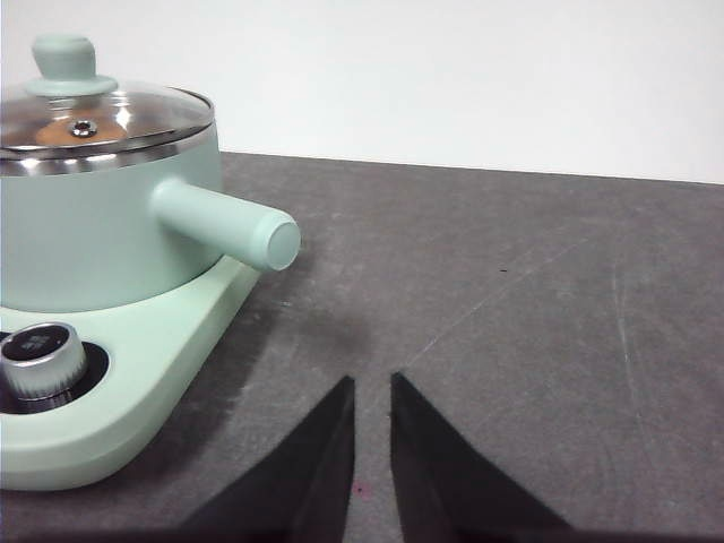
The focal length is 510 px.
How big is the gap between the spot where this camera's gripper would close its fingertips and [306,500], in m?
0.05

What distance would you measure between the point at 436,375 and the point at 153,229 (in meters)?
0.19

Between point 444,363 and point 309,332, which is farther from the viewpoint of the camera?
point 309,332

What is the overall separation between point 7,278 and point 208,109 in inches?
5.96

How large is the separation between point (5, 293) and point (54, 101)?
109 mm

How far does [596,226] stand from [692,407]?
277mm

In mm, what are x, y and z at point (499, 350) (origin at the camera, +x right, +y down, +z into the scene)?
(90, 57, 360)

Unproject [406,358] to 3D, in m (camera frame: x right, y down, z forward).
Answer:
(0.024, 0.060, 0.348)

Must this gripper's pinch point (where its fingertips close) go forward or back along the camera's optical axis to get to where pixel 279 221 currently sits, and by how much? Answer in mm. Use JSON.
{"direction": "forward", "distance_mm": 120}

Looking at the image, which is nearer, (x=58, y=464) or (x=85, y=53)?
(x=58, y=464)

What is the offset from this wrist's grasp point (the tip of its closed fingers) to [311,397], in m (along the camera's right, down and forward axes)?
(-0.037, 0.049, 0.189)

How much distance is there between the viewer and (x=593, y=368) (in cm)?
34.5

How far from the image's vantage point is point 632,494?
260 mm

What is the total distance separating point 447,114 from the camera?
2.280 ft

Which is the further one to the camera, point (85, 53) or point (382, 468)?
point (85, 53)

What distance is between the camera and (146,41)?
69.5 centimetres

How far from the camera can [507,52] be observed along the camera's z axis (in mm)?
648

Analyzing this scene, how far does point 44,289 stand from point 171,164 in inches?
3.77

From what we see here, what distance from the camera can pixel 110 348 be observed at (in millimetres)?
259

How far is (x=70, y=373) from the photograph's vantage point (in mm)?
231

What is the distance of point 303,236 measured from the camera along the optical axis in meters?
0.51

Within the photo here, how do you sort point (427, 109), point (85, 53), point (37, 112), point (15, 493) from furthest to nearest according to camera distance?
point (427, 109)
point (85, 53)
point (37, 112)
point (15, 493)

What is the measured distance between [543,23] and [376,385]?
524 mm

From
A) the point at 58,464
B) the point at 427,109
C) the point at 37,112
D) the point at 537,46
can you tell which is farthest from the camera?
the point at 427,109

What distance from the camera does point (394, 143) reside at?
722mm

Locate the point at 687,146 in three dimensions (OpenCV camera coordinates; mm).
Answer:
(414, -162, 672)

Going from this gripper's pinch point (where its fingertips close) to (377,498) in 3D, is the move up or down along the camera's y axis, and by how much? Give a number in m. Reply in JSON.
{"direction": "down", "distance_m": 0.083}
